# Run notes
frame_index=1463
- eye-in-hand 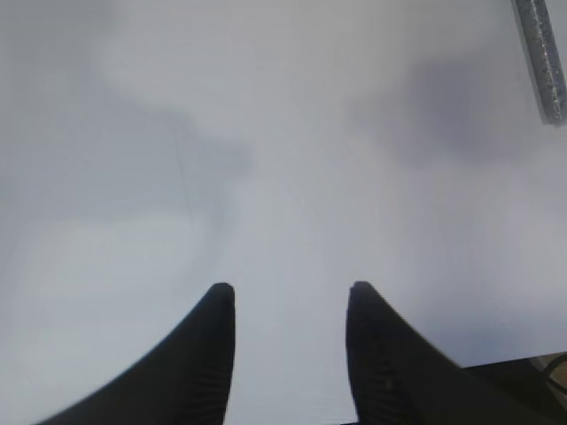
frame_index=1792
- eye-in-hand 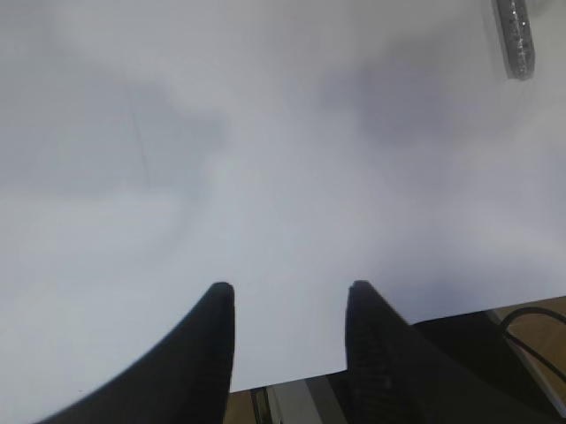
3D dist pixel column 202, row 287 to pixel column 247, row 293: 2.8 cm
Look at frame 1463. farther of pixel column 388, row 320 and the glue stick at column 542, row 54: the glue stick at column 542, row 54
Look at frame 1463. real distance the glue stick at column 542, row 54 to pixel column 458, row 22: 5.6 cm
